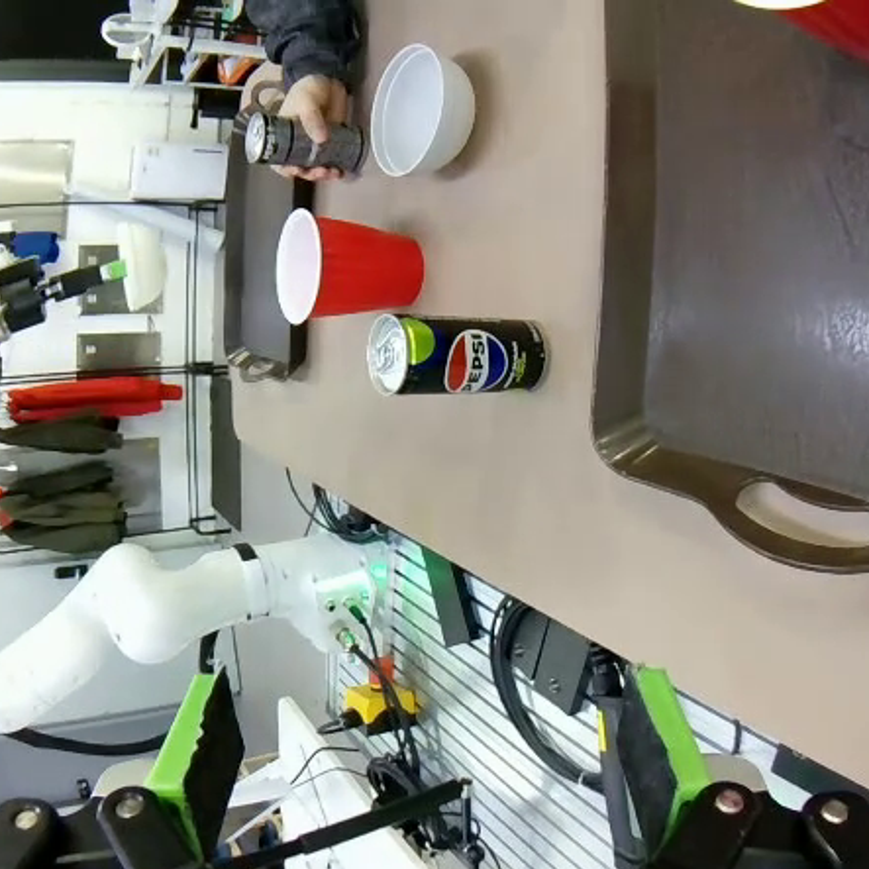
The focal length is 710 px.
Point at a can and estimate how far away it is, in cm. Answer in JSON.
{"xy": [416, 354], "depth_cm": 42.3}
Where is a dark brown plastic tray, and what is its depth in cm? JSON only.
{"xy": [817, 332], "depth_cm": 30.2}
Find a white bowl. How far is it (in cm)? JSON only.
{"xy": [416, 106], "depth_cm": 55.6}
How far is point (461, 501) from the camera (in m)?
0.591
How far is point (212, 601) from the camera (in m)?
0.938
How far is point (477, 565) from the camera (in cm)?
57.8
